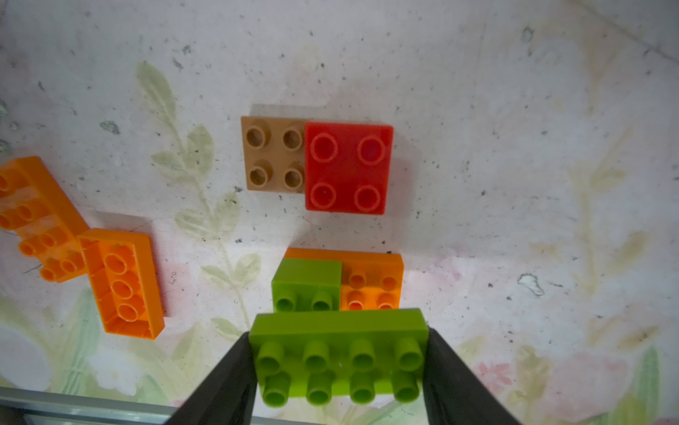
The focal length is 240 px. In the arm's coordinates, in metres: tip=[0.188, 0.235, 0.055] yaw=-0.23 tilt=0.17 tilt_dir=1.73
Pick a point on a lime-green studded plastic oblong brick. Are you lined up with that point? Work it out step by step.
Lime-green studded plastic oblong brick: at (357, 353)
Where the gripper would land: (337, 343)
Error right in the image ≈ 0.007 m
Error up in the image ≈ 0.009 m, after correcting for the viewing angle (in raw pixels, the point is below the landing spot)
Image right, in the arm's axes = (cos(yaw), sin(yaw)) = (cos(-0.23), sin(-0.23)) = (0.974, -0.228)
Image up, in the arm's axes = (-sin(yaw), cos(yaw)) = (0.228, 0.974)
Move = error right * image right + error up * image up = 0.007 * (0.974, -0.228) + 0.009 * (0.228, 0.974) = (0.009, 0.007) m
Goal = tip + move = (0.188, 0.235) + (0.009, 0.007) = (0.197, 0.242) m
Length of the move = sqrt(0.009^2 + 0.007^2) = 0.011 m
Lined up (within 0.02 m)? 0.011 < 0.02, so yes
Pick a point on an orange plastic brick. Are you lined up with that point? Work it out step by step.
Orange plastic brick: at (119, 260)
Where the gripper would land: (337, 343)
Error right in the image ≈ -0.125 m
Error up in the image ≈ 0.011 m
Image right, in the arm's axes = (cos(yaw), sin(yaw)) = (cos(-0.23), sin(-0.23)) = (0.974, -0.228)
Image up, in the arm's axes = (-sin(yaw), cos(yaw)) = (0.228, 0.974)
Move = error right * image right + error up * image up = -0.125 * (0.974, -0.228) + 0.011 * (0.228, 0.974) = (-0.119, 0.039) m
Goal = tip + move = (0.188, 0.235) + (-0.119, 0.039) = (0.069, 0.274) m
Length of the move = sqrt((-0.119)^2 + 0.039^2) = 0.125 m
Lined up (within 0.02 m)? 0.125 >= 0.02, so no
